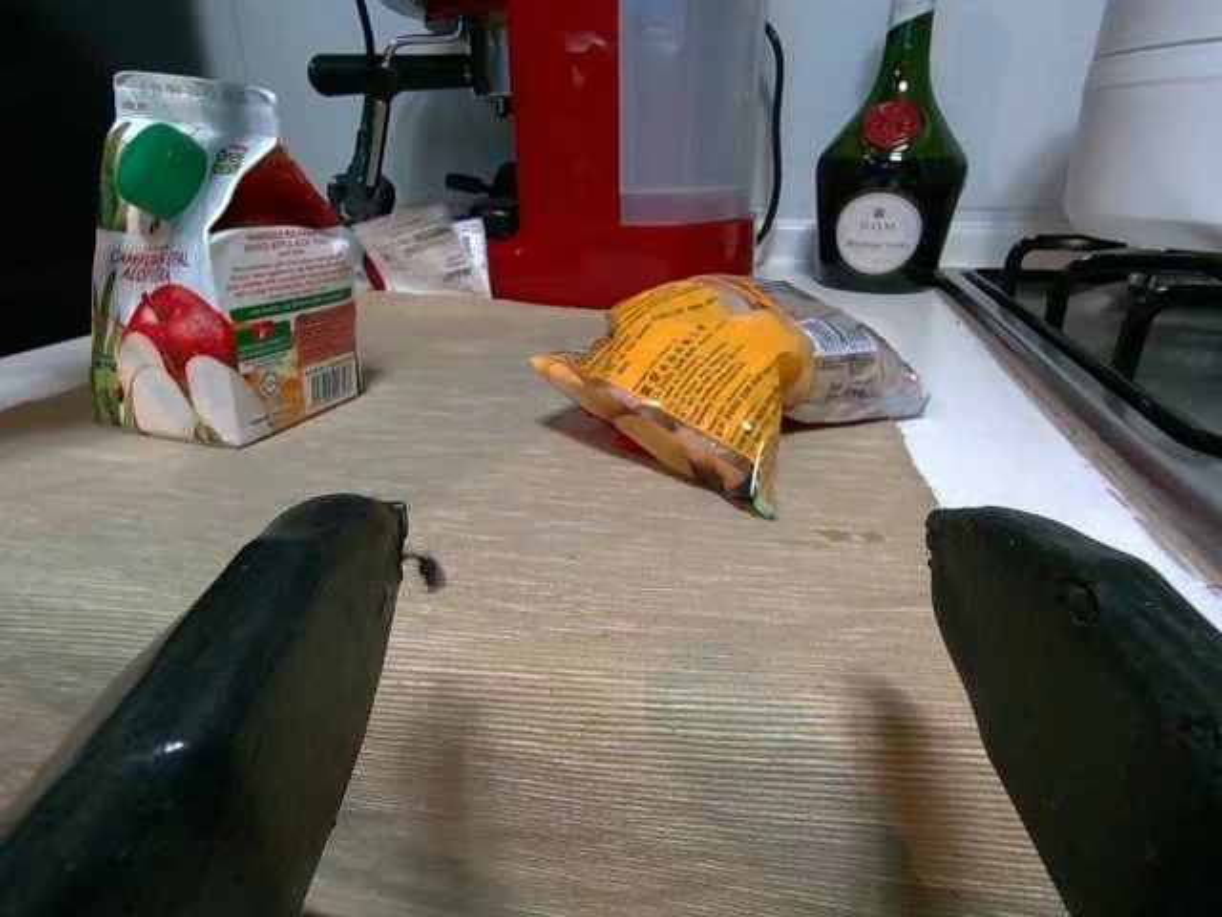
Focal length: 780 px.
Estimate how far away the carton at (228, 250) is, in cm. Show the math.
True size ~ 11.4 cm
Opposite edges: (224, 446), (232, 85)
Apparent size = sqrt((232 - 224)**2 + (446 - 85)**2) = 361 px
Distance = focal length * true size / apparent size = 780 * 11.4 / 361 = 24.6 cm
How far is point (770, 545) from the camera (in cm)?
19.1
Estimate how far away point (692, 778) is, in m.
0.136
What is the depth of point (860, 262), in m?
0.541
